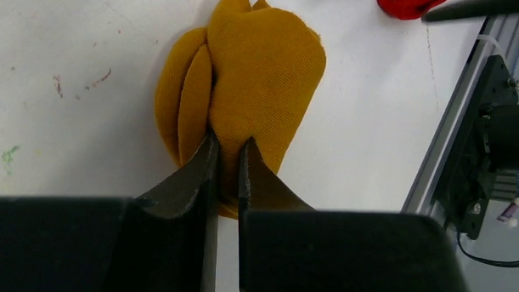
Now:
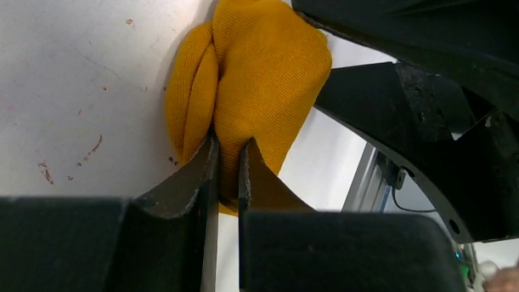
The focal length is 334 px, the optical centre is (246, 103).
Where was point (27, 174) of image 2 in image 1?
[43, 81]
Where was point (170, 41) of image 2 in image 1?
[183, 8]
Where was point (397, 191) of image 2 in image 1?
[471, 241]
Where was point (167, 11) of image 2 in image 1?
out of view
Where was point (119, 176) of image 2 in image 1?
[122, 110]
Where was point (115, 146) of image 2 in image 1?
[121, 82]
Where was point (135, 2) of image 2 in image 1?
out of view
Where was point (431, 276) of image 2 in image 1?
on the gripper
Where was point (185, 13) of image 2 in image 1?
out of view
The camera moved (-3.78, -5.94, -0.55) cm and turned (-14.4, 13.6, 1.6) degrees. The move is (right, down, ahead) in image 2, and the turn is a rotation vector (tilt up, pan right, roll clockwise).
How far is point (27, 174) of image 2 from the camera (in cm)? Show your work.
In image 1: (43, 81)
Lens distortion: small
Corrected for the turn = (43, 81) rotated by (14.4, -13.6, -1.6) degrees = (-106, -13)
Shift in y = -13 - 174 = -187 px
Pixels from centre = -13 - 103 = -116 px
Depth = (focal length * move down - pixels from centre * move ahead) / shift = (334 * (-5.94) - (-116) * (-0.55)) / (-187) = (-1983.96 - 63.8) / (-187) = -2047.76 / (-187) = 11.0 cm
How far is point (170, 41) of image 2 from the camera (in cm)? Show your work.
In image 1: (183, 8)
Lens distortion: small
Corrected for the turn = (183, 8) rotated by (14.4, -13.6, -1.6) degrees = (77, -102)
Shift in y = -102 - 41 = -143 px
Pixels from centre = -102 - 103 = -205 px
Depth = (focal length * move down - pixels from centre * move ahead) / shift = (334 * (-5.94) - (-205) * (-0.55)) / (-143) = (-1983.96 - 112.75) / (-143) = -2096.71 / (-143) = 14.7 cm
